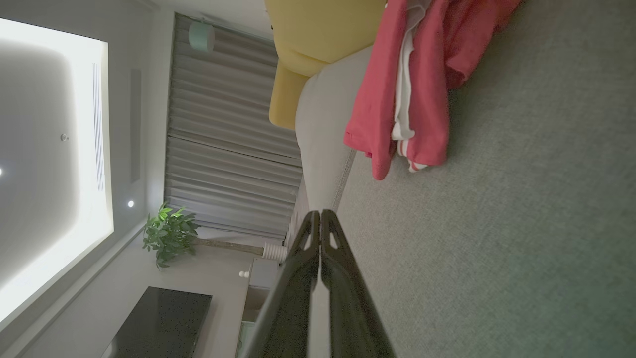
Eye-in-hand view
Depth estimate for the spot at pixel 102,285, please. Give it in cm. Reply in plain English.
Approximately 264.6 cm.
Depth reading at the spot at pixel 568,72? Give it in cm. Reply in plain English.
It's roughly 11.2 cm from the lens.
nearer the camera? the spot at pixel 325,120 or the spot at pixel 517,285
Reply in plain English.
The spot at pixel 517,285 sits closer.
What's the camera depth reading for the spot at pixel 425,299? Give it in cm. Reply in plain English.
The spot at pixel 425,299 sits about 17.3 cm away.
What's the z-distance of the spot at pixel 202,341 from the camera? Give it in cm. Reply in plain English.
Close to 238.4 cm.
